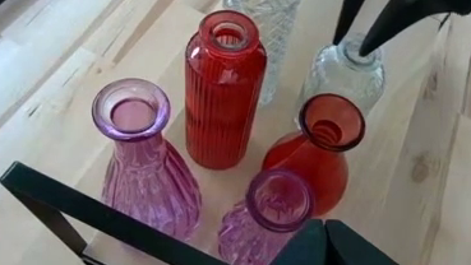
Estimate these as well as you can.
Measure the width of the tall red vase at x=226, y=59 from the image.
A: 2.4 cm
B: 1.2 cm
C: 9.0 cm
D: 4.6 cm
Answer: D
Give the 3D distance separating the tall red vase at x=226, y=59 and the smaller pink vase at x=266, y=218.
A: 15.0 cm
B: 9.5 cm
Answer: B
